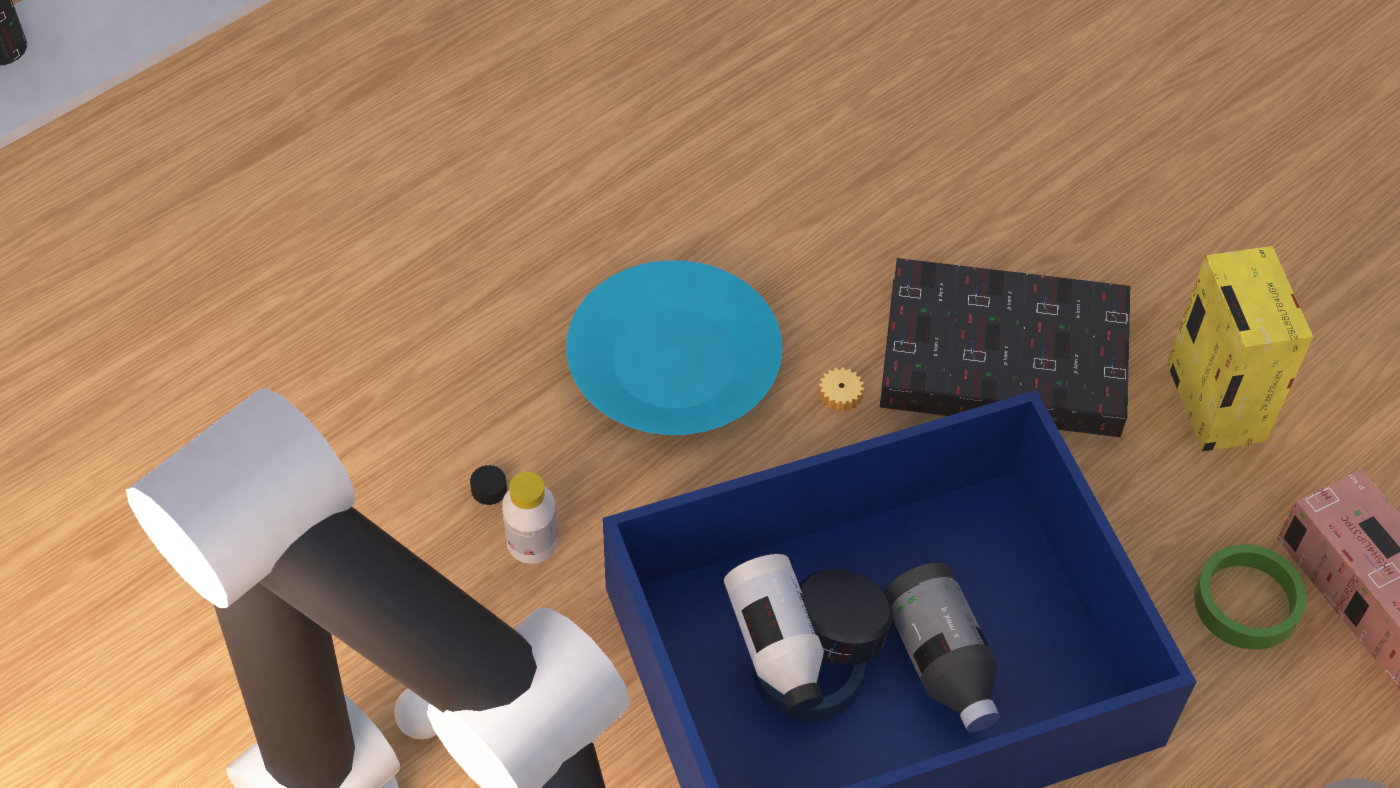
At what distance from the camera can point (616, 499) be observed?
1.830 meters

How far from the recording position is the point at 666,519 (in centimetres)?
169.8

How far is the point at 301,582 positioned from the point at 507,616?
0.576 m

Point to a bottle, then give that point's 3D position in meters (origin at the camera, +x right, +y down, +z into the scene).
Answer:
(945, 642), at (0.205, 0.208, 1.678)

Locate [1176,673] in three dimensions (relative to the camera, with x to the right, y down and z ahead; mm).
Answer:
(382, 224, 1611)

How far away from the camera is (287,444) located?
1.168 m

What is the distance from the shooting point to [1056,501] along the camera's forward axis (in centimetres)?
176.1

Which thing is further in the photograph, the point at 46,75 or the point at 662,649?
the point at 46,75

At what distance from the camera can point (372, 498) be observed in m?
1.826

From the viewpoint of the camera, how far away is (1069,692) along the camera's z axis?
5.654ft

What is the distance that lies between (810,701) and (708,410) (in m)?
0.352

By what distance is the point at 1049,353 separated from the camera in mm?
1890

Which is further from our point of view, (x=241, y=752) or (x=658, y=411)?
(x=658, y=411)

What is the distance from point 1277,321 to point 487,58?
0.880m

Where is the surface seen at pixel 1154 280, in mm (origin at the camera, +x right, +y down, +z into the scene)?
(450, -112, 1986)

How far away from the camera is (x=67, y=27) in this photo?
213.7 centimetres

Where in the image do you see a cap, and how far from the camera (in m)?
(488,485), 1.816 m

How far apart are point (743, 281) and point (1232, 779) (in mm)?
647

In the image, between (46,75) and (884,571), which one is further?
(46,75)
